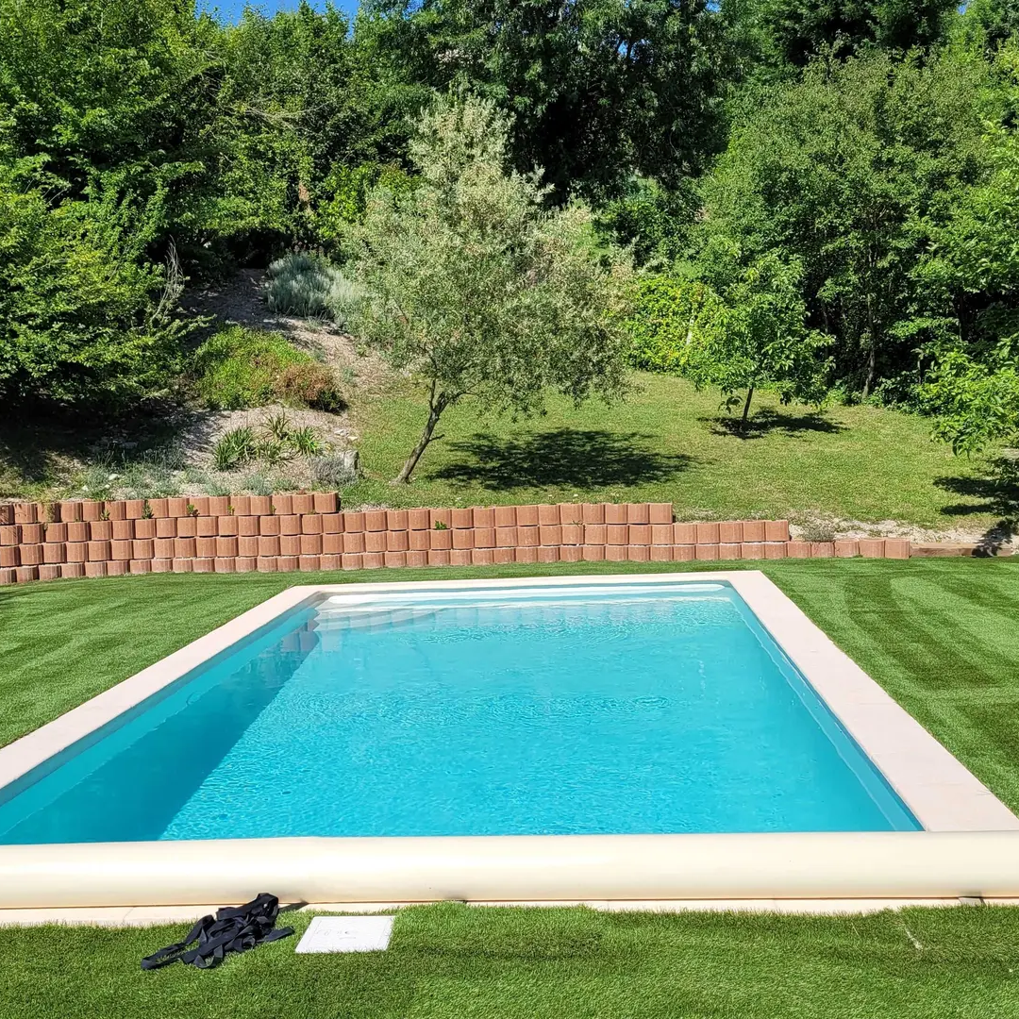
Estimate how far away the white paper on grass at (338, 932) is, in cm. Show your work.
Edges: (302, 934), (391, 933)
Physical span ≈ 34.4 cm
Apparent span = √((391 - 302)² + (934 - 933)²) = 89 px
Focal length ≈ 1070 px
Depth = focal length × physical span / apparent span = 1070 × 34.4 / 89 = 413.6 cm
